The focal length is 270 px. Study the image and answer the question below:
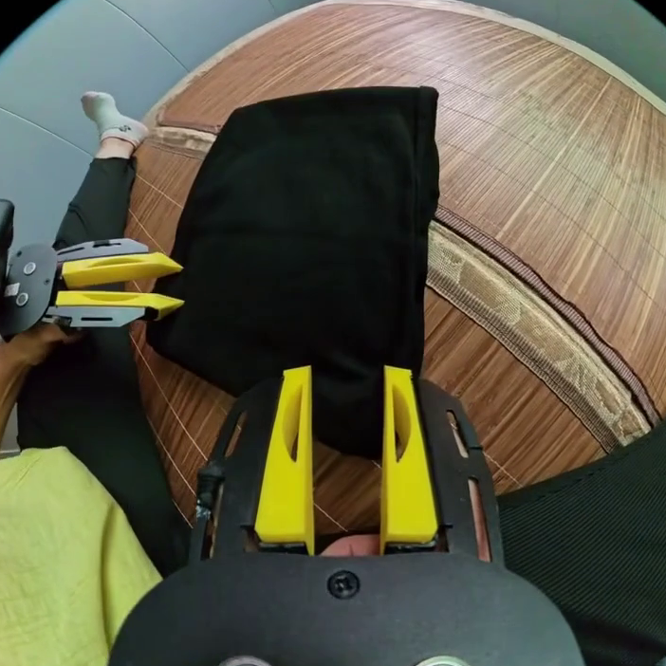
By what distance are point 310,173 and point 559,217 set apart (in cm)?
19.7

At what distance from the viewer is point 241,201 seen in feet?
0.672

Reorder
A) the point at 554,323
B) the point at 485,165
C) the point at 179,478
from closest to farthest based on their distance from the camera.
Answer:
1. the point at 554,323
2. the point at 485,165
3. the point at 179,478

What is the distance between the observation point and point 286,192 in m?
0.193

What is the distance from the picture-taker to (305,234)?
183 millimetres

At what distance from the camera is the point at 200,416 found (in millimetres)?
224

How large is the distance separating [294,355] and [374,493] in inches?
4.55

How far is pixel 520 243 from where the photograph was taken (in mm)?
161

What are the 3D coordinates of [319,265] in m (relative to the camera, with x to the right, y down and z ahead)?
(-0.009, -0.046, 0.177)

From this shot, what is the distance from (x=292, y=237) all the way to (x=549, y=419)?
0.715 feet

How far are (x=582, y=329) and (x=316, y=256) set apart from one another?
194 mm

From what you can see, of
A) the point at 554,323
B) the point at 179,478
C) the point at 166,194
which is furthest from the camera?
the point at 166,194

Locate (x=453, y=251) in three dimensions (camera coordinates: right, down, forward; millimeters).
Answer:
(85, -61, 175)

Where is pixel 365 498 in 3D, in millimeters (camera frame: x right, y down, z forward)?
(23, 118, 164)

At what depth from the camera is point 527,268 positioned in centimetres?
15.6

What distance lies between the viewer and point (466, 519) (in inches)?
2.01

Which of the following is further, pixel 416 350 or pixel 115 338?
pixel 115 338

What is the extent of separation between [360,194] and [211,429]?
22.8 centimetres

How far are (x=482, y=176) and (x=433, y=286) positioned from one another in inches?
4.50

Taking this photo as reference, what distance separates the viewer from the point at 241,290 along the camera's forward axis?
7.76 inches

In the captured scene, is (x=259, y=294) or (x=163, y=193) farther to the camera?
(x=163, y=193)

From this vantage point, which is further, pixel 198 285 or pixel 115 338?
pixel 115 338

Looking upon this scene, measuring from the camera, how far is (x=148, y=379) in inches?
10.51
